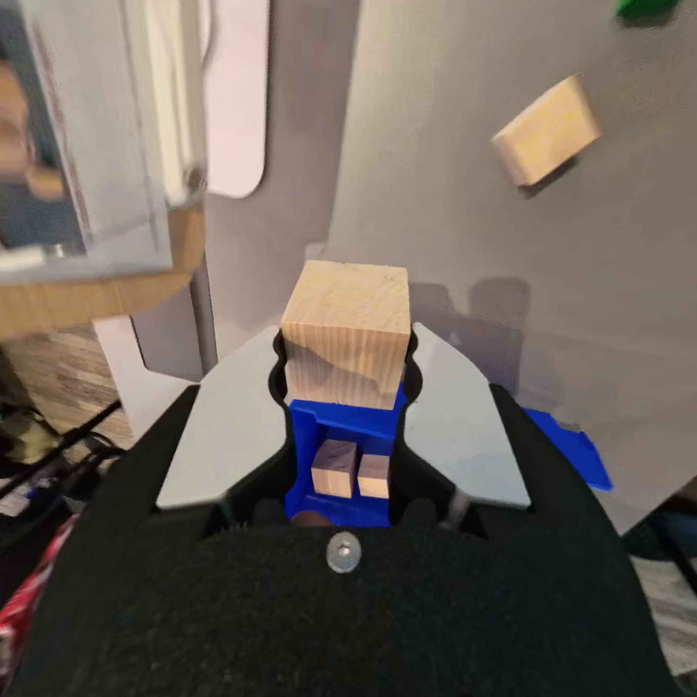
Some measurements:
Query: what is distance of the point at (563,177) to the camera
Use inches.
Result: Around 8.7 inches.
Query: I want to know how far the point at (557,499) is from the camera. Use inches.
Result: Around 2.4 inches.
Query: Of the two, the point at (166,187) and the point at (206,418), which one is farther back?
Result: The point at (166,187).
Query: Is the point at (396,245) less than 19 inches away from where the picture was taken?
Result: Yes.
